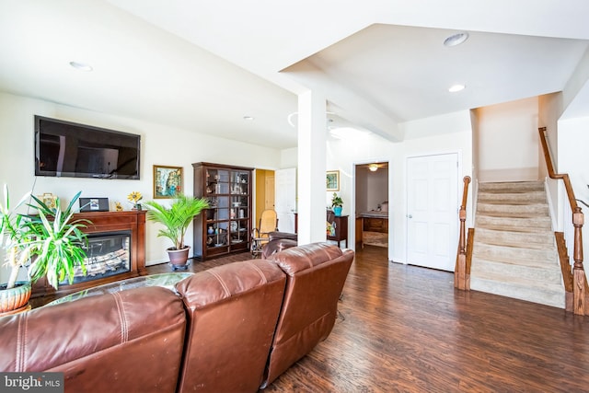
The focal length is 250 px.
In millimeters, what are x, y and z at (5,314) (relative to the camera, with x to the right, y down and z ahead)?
(-1839, 749, 1567)

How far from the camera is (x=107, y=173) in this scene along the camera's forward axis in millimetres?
3768

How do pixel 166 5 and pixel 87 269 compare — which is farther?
pixel 87 269

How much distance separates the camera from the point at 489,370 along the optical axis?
68.0 inches

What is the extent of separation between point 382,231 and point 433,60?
14.8ft

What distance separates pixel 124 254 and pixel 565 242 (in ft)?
19.8

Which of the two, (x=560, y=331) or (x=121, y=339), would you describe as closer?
(x=121, y=339)

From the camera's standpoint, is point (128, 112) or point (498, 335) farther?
point (128, 112)

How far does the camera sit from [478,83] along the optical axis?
9.35 feet

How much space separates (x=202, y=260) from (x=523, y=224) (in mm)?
5295

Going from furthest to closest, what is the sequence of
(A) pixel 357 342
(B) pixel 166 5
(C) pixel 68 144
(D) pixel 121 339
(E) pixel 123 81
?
(C) pixel 68 144 → (E) pixel 123 81 → (A) pixel 357 342 → (B) pixel 166 5 → (D) pixel 121 339

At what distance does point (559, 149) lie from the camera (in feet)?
10.7

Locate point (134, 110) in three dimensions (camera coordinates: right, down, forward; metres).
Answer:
(-2.39, -1.28, 3.70)

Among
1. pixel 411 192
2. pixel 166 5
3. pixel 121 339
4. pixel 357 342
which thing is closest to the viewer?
pixel 121 339

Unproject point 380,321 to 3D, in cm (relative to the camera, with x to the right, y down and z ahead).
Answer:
(83, 121, 239)

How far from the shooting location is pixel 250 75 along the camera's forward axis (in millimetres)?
2637

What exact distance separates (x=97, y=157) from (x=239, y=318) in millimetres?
3869

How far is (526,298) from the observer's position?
2.89 m

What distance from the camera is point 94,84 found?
2.80 metres

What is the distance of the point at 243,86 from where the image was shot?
2.85m

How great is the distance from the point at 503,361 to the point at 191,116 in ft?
15.0

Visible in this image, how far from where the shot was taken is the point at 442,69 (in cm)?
252

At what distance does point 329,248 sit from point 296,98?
2297 mm
